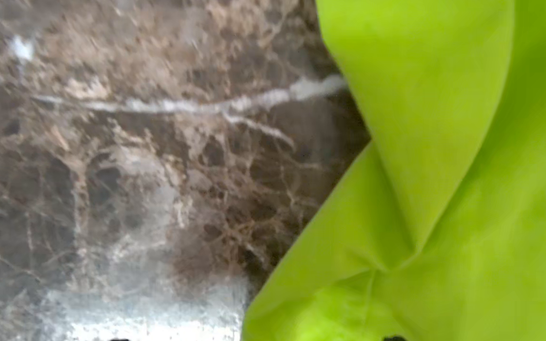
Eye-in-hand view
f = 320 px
distance camera the point at (x=234, y=279)
(in millimetres)
Answer: 117
Tell me the distance between the point at (x=93, y=192) and the point at (x=391, y=149). (in millimetres)
Answer: 104
For the log: distance between the point at (x=538, y=232) and the point at (x=256, y=304), in millimetres?
Answer: 99
How far is the point at (x=256, y=304) from me, looking through this camera, in millimetres?
Answer: 114
